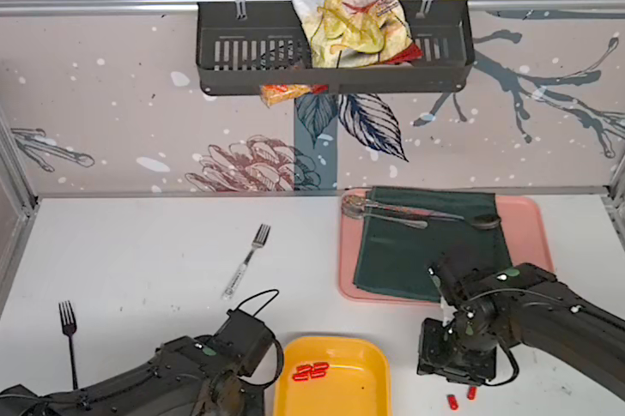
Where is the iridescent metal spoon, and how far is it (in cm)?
(359, 208), 120.5 cm
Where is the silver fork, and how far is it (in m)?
(261, 238), 1.158 m
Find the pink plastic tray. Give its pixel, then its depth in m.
(524, 221), 1.179 m
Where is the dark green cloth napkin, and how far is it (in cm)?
(411, 262), 111.9 cm
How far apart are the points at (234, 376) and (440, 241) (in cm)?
60.1
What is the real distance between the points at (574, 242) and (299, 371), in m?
0.575
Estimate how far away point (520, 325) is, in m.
0.646
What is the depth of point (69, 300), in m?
1.058
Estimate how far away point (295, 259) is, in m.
1.122
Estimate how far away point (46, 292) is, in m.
1.103
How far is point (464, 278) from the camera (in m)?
0.736
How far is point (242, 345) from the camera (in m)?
0.735
